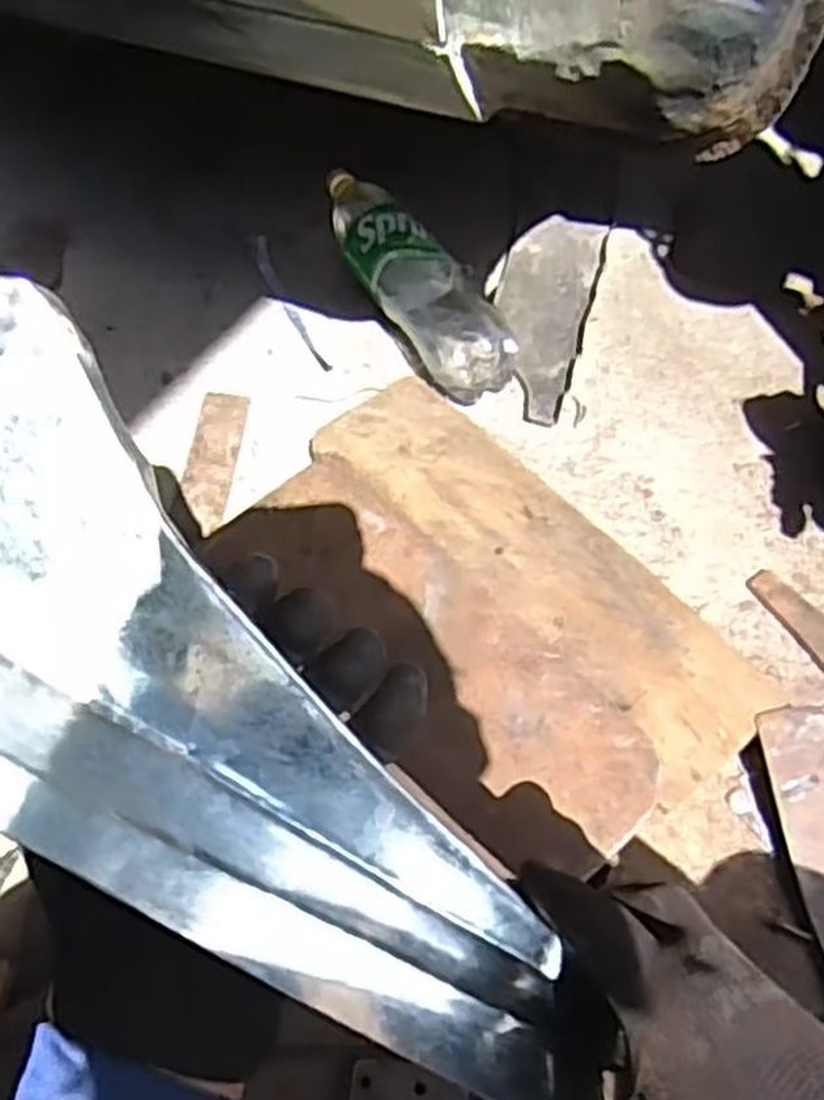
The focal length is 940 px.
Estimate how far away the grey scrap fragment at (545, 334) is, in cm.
104.1
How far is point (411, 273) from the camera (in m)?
0.961
